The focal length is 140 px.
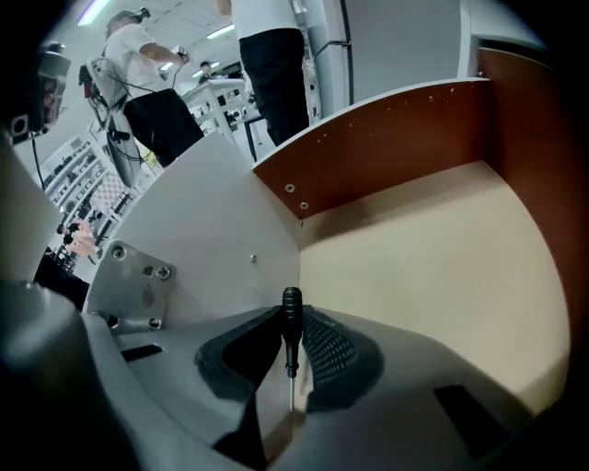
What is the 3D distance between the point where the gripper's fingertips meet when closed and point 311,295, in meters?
0.039

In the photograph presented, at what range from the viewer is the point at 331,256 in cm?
14.2

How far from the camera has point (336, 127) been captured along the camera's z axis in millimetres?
98

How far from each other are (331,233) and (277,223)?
0.205 feet

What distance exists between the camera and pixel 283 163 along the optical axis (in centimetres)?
12.9

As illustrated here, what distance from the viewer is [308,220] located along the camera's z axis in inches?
7.34

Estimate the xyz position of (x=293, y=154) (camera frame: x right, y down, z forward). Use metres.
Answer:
(0.000, -0.080, 0.121)

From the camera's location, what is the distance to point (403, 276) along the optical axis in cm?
9.3

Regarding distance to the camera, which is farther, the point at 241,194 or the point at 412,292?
the point at 241,194

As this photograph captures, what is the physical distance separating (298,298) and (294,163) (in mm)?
127

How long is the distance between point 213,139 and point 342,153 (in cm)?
12.3

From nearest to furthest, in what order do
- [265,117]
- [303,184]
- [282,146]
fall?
[282,146]
[303,184]
[265,117]

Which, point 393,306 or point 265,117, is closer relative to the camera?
point 393,306

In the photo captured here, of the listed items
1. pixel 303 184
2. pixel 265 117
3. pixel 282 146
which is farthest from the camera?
pixel 265 117

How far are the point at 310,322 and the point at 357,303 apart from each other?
0.148ft

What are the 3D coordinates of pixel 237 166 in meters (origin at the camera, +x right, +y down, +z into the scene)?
(-0.054, -0.071, 0.123)

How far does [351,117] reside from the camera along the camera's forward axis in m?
0.089

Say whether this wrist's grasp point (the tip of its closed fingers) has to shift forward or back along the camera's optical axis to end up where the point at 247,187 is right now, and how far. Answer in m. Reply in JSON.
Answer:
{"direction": "forward", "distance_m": 0.020}

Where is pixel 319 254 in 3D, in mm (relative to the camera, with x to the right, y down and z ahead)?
(30, 18, 151)

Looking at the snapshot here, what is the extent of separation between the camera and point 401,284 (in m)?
0.091

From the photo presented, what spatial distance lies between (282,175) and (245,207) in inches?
2.16

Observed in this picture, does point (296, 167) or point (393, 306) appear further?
point (296, 167)

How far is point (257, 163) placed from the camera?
0.136 meters

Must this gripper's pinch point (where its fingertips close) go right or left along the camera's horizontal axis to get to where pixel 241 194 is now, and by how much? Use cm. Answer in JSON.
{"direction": "left", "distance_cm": 4.0}

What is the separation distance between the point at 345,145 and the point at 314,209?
0.278ft

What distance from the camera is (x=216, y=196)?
97 mm

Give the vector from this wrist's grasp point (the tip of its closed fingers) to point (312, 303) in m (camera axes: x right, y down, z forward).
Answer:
(0.026, 0.012, 0.023)
